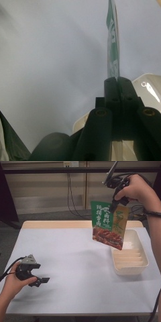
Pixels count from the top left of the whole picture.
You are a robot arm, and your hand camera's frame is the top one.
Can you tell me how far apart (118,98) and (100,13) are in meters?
0.33

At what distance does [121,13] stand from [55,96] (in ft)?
0.89

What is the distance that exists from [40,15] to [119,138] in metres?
0.39

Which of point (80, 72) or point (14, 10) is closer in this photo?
point (80, 72)

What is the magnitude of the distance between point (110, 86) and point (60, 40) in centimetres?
31.2

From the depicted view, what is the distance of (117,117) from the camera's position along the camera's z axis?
81 millimetres

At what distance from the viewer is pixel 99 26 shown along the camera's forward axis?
14.29 inches

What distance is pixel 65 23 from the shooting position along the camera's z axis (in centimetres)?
38.1

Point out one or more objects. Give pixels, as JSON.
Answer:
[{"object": "pouch", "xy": [113, 43]}]

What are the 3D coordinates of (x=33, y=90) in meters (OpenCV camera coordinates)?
(-0.122, 0.026, 0.414)

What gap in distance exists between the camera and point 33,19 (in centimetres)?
39.9

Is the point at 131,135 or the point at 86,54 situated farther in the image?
the point at 86,54

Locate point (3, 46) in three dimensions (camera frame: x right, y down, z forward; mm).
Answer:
(-204, -91, 425)

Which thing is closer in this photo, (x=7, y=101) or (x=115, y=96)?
(x=115, y=96)

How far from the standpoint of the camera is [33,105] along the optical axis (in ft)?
1.37

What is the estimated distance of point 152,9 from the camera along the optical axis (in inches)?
12.99

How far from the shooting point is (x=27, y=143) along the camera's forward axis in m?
0.43

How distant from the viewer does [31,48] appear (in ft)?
1.33
